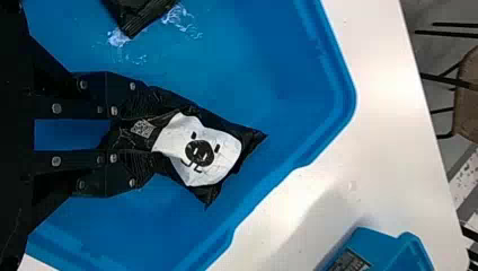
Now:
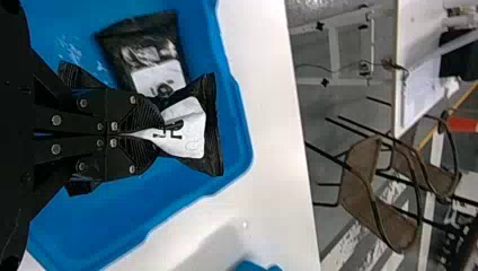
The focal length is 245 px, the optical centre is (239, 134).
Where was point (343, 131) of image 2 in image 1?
[442, 41]
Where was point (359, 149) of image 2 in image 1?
[477, 57]
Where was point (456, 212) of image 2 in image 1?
out of view
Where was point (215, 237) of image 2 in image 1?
[318, 208]
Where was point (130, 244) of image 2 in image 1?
[214, 249]
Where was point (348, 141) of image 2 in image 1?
[454, 52]
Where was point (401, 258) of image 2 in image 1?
out of view
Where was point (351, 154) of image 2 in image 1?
[467, 65]
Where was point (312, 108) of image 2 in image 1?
hidden
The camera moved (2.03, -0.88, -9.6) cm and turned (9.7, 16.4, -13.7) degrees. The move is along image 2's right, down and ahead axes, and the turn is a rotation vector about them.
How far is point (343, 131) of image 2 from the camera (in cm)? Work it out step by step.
In image 1: (442, 41)
Lens distortion: small
With the camera's turn undone = (442, 41) rotated by (-9.7, -16.4, 13.7) degrees = (349, 130)
Parallax in x = 349 − 343 = 6 px, too small to triangulate
Depth by eye ≈ 212.4 cm
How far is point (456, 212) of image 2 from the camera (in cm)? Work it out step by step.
In image 1: out of view, so can't triangulate
Depth by eye ≈ 482.5 cm
